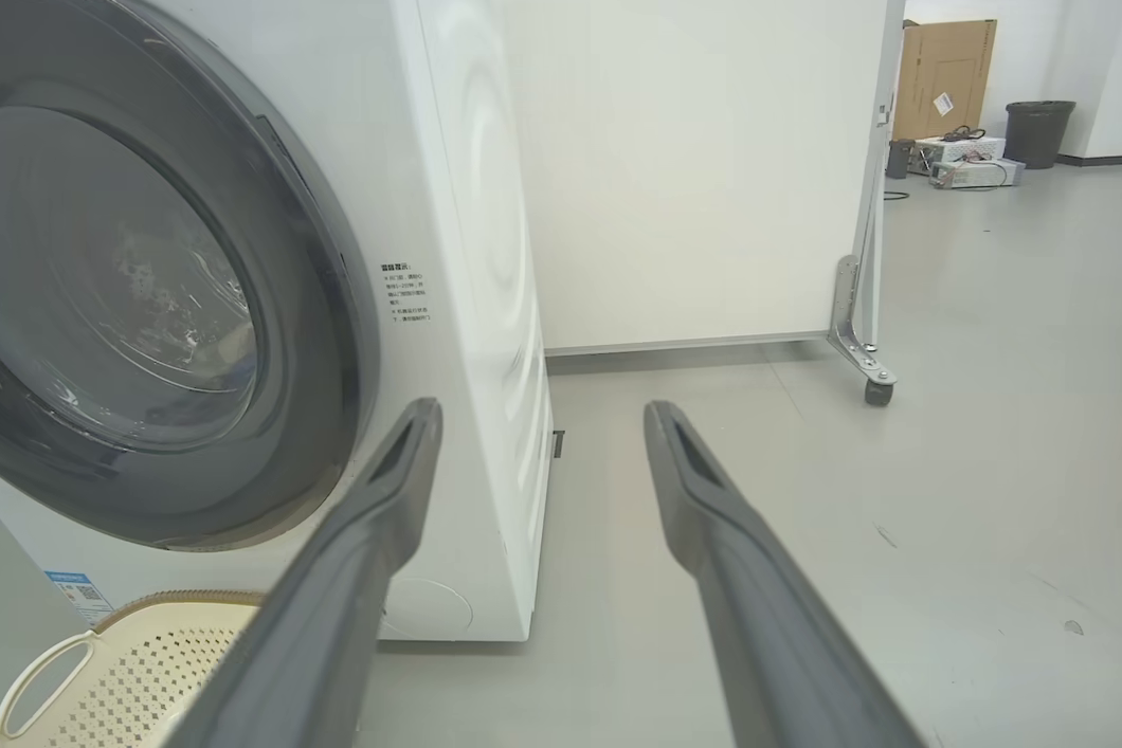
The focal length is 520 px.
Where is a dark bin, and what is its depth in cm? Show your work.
Position in the image: (1035, 130)
Opposite edges: (1037, 169), (1040, 100)
Apparent size = sqrt((1040 - 1037)^2 + (169 - 100)^2) = 69 px
Real size: about 31.1 cm
Depth = focal length * real size / apparent size = 520 * 31.1 / 69 = 234.4 cm
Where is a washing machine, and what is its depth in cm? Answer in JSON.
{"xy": [470, 251], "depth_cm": 43.1}
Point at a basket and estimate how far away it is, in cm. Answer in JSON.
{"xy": [110, 621], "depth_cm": 52.6}
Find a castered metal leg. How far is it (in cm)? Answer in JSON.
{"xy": [847, 329], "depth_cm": 101.4}
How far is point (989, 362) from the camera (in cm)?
101.7
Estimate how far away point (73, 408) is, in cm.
47.2
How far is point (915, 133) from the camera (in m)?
2.71
